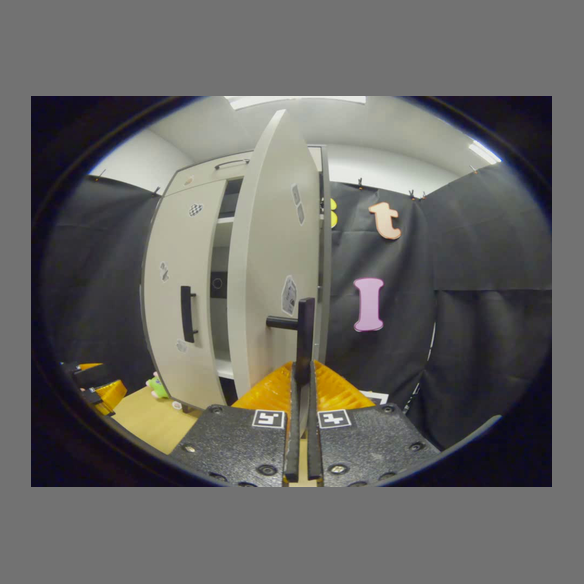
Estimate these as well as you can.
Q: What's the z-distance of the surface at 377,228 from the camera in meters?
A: 0.784 m
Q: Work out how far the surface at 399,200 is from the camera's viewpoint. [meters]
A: 0.767 m
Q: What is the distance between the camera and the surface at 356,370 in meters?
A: 0.749 m
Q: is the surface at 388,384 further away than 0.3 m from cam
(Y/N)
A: Y
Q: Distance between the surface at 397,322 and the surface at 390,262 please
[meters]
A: 0.340 m
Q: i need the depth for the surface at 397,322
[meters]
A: 0.768 m
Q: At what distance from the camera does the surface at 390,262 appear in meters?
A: 0.767 m
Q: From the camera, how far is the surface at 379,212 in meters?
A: 0.783 m
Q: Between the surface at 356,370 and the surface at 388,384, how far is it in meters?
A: 0.273 m
